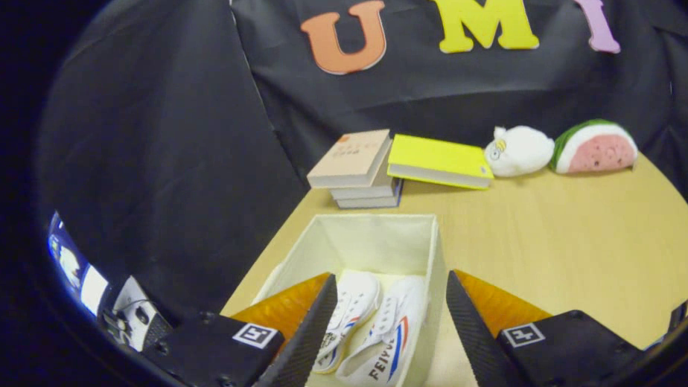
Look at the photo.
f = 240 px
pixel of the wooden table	x=566, y=232
